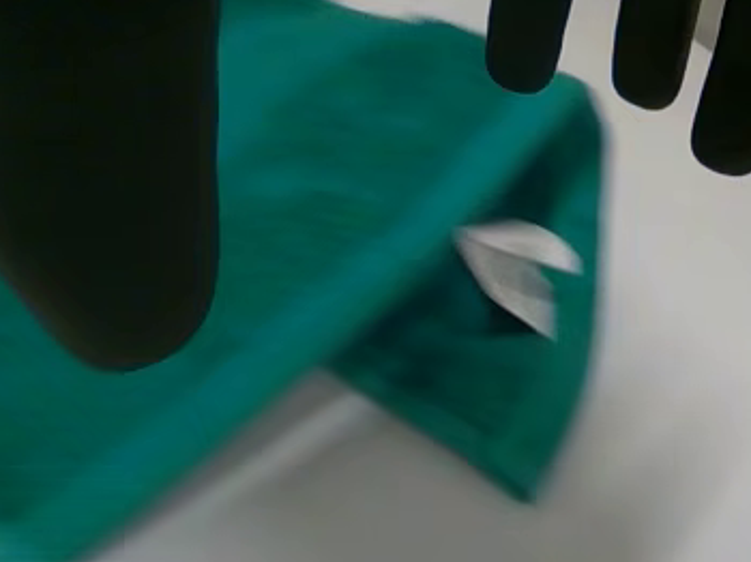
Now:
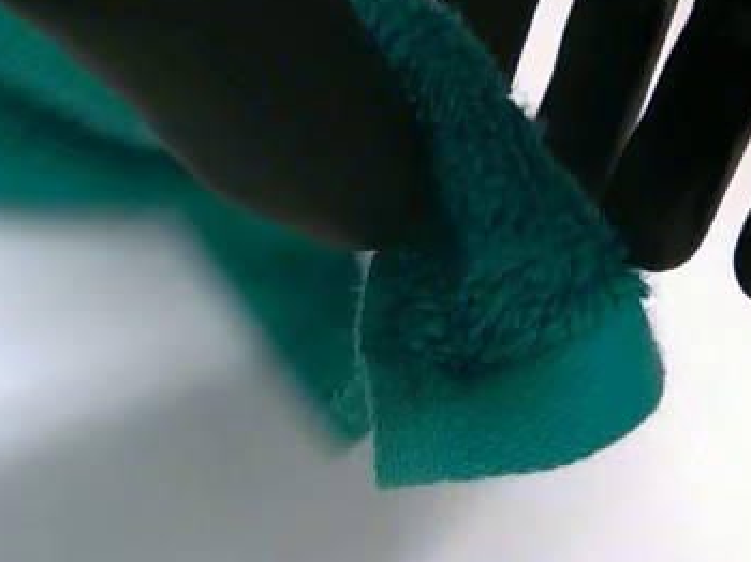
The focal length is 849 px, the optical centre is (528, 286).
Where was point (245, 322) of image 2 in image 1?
[380, 402]
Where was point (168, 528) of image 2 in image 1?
out of view
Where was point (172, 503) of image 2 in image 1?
out of view
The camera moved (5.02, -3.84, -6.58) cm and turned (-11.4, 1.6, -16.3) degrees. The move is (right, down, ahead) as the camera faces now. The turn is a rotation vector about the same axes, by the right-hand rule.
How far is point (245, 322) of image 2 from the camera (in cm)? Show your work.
In image 1: (380, 402)
Lens distortion: small
With the camera's turn undone = (380, 402) rotated by (11.4, -1.6, 16.3) degrees = (353, 185)
Disparity in y = 185 − 322 = -137 px
Pixels from centre = 185 − 286 = -101 px
Depth = (focal length × move down − pixels from centre × move ahead) ÷ disparity = (849 × (-3.84) − (-101) × (-6.58)) ÷ (-137) = (-3260.16 − 664.58) ÷ (-137) = -3924.74 ÷ (-137) = 28.6 cm
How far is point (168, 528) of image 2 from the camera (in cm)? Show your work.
In image 1: out of view, so can't triangulate
Depth ≈ 24.3 cm
